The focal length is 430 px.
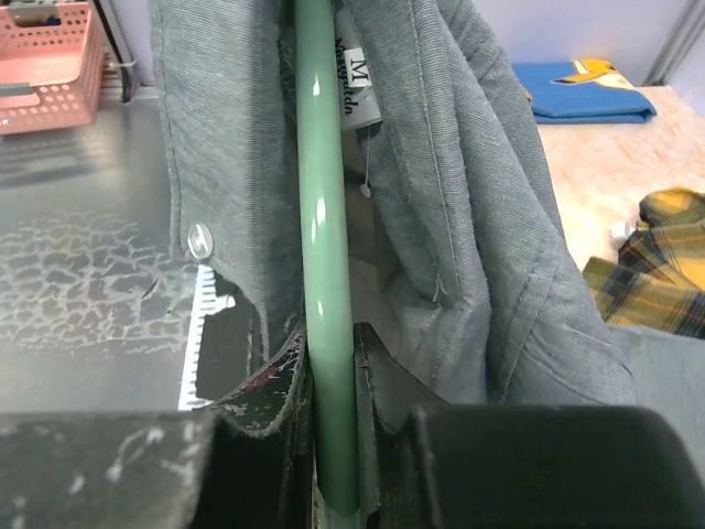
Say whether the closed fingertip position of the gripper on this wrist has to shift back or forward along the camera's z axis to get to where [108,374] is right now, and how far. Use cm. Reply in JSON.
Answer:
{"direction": "forward", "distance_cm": 29.2}

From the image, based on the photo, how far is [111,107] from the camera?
73.7cm

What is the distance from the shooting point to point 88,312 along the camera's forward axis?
48.4 centimetres

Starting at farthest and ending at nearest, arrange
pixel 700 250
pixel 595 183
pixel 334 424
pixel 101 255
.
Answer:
pixel 595 183
pixel 101 255
pixel 700 250
pixel 334 424

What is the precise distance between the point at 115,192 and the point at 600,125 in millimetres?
792

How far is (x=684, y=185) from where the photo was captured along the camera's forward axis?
647 millimetres

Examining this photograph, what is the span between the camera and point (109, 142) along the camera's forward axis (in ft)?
2.220

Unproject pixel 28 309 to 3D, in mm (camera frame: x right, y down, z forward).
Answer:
(-369, 47, 485)

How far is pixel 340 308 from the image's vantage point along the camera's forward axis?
4.43 inches

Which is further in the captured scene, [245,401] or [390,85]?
[390,85]

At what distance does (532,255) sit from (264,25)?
0.110 metres

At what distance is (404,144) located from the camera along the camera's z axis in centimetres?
13.5

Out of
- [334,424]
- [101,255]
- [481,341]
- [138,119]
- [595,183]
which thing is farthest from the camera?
[138,119]

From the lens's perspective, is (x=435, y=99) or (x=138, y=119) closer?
(x=435, y=99)

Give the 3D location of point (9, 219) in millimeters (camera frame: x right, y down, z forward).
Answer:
(-458, -64, 569)

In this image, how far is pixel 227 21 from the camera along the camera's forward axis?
112 millimetres

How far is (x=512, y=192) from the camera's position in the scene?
146 millimetres

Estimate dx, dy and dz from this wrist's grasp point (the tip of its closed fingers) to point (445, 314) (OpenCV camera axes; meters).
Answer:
(0.036, -0.004, 0.002)

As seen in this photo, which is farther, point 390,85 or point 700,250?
point 700,250

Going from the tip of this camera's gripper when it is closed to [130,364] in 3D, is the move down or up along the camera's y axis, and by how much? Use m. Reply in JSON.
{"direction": "down", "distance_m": 0.080}

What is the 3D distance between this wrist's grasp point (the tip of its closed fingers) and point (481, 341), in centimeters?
5.1

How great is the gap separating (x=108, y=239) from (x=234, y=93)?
51.8 centimetres

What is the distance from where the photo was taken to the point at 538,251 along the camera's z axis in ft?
0.489

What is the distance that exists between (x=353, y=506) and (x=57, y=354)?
464 millimetres

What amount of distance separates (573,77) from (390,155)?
848mm

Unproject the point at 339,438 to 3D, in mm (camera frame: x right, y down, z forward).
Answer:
(-3, 43, 109)
